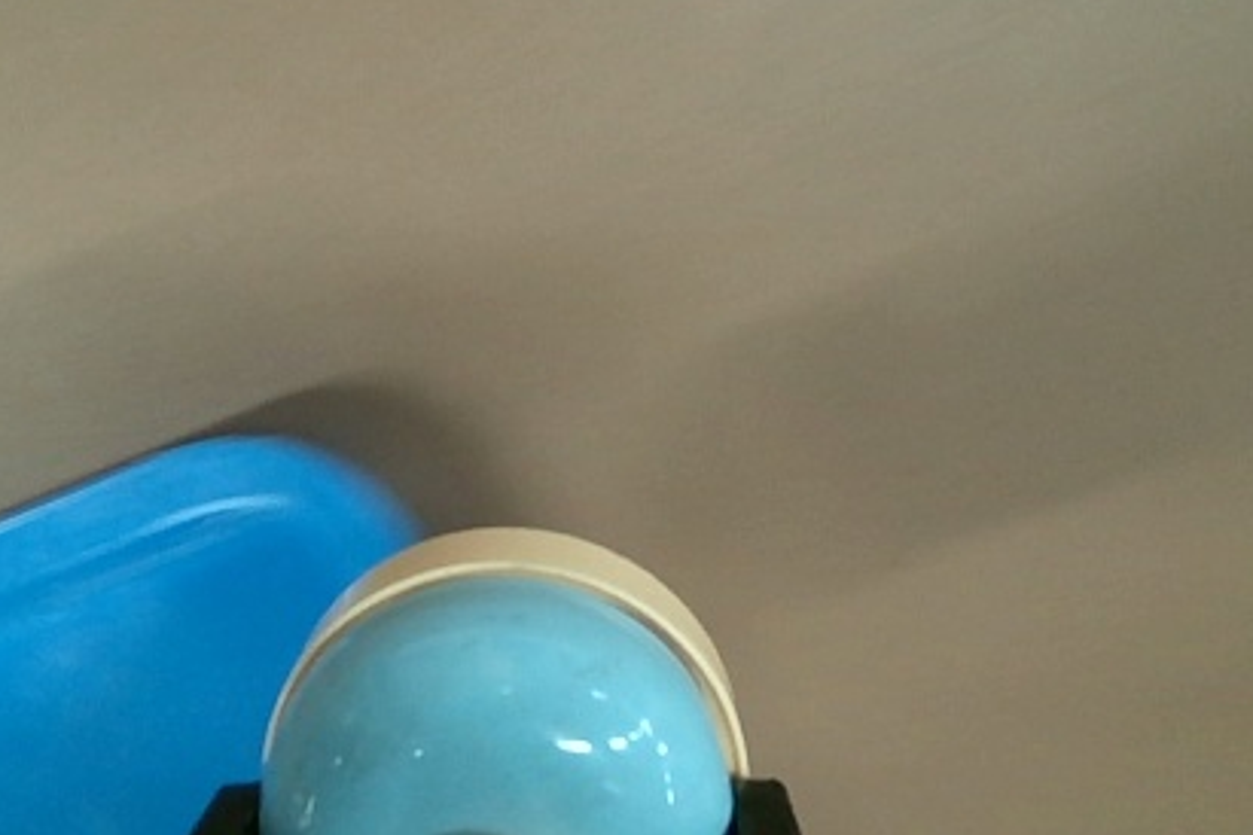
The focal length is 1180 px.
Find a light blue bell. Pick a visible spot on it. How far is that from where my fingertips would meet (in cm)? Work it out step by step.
Where the fingertips would meet: pixel (499, 833), depth ≈ 16.4 cm
Light blue bell: pixel (501, 827), depth ≈ 12.4 cm
Forward = object depth - fingertip depth = 12.4 - 16.4 = -4.0 cm
Right of the fingertips ≈ 0.3 cm
Down from the fingertips ≈ -1.5 cm
Total distance = sqrt(forward^2 + right^2 + down^2) = sqrt((-4.0)^2 + 0.3^2 + (-1.5)^2) = 4.3 cm
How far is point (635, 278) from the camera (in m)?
0.252
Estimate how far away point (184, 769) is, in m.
0.274
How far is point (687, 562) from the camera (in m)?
0.266
